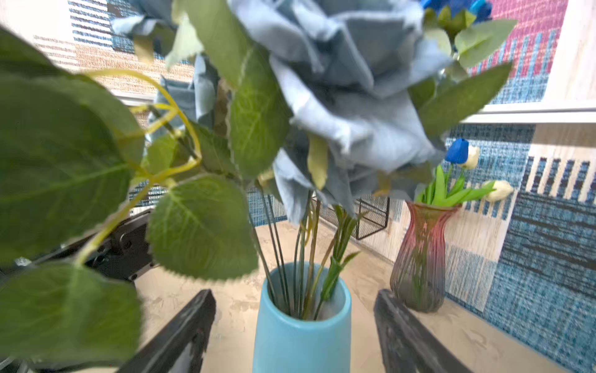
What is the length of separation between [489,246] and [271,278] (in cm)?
50.6

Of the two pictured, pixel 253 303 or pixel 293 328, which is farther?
pixel 253 303

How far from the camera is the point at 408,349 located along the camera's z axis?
0.228ft

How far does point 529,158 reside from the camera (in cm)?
38.5

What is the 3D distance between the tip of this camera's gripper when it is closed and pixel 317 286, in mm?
105

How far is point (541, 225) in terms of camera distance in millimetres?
379

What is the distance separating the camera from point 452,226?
19.59 inches

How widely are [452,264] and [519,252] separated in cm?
12.4

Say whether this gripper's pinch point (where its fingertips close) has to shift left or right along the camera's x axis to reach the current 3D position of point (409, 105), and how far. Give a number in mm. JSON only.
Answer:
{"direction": "right", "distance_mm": 45}

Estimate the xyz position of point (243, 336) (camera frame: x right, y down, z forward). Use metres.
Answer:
(-0.090, 0.250, 0.367)

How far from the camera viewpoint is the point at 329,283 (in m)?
0.179

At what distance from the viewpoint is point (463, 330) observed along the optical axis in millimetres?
397

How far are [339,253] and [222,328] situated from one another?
333mm

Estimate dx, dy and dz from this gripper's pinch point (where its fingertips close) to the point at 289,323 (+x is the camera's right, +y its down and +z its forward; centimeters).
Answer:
(-0.3, 3.4, 4.2)

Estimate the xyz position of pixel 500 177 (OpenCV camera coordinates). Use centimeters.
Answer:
(41.3, -1.1, 42.0)

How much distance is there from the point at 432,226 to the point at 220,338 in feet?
1.441

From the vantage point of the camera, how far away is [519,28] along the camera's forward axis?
0.370 m

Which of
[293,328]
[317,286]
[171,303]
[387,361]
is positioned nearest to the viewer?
[387,361]

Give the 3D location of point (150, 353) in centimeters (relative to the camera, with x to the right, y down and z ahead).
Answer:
(-4.2, 4.6, 6.1)

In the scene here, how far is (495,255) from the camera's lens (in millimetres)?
435

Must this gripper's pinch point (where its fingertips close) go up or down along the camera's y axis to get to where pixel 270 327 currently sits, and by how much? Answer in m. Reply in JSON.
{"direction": "down", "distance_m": 0.041}

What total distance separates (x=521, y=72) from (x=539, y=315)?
417mm

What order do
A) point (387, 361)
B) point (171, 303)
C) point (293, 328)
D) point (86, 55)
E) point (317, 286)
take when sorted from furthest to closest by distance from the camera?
point (86, 55), point (171, 303), point (317, 286), point (293, 328), point (387, 361)

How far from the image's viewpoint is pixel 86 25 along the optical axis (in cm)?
49.8

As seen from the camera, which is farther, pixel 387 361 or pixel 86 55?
pixel 86 55

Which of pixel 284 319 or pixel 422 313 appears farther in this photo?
pixel 422 313

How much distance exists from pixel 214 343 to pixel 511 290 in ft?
1.883
